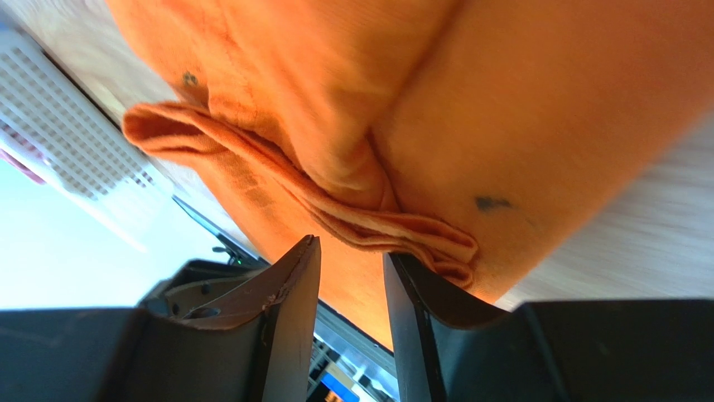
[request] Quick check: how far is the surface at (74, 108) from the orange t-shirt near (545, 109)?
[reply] Close to 55.9 centimetres.
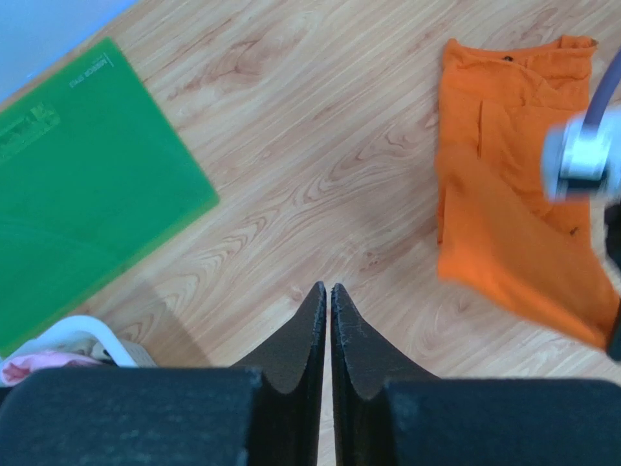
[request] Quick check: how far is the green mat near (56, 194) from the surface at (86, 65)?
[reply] Close to 16.5 centimetres.
